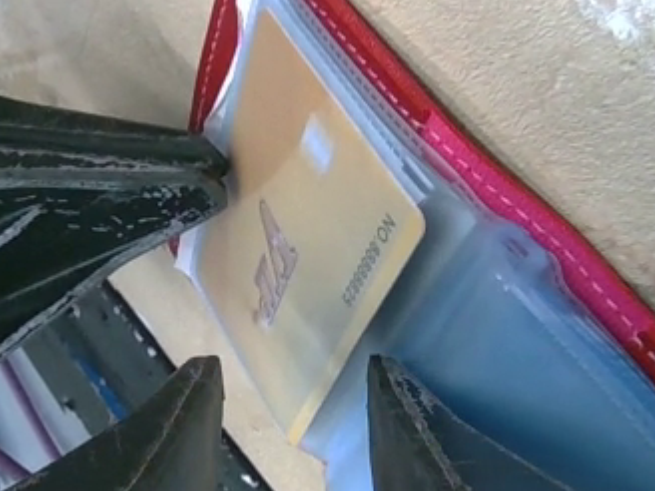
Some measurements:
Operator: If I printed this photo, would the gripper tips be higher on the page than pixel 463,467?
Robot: Yes
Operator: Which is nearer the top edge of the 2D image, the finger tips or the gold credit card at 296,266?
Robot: The gold credit card at 296,266
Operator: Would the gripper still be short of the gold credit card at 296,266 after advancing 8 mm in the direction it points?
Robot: Yes
